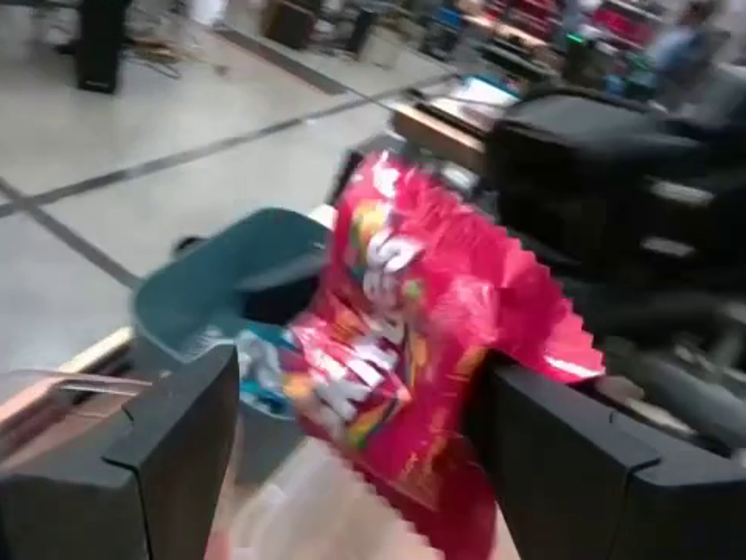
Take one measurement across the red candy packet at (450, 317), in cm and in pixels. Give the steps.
Physical size: about 5.7 cm
Edge pixels: (356, 467), (505, 230)
Size in pixels = sqrt((505 - 356)^2 + (467 - 230)^2) = 280 px
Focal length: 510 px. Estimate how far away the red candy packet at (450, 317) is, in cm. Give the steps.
Depth = focal length * physical size / size in pixels = 510 * 5.7 / 280 = 10.4 cm
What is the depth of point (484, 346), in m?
0.093
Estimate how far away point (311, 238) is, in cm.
58.3
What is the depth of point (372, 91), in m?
5.000
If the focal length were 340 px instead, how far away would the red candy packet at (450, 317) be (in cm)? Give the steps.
Depth = focal length * physical size / size in pixels = 340 * 5.7 / 280 = 6.9 cm
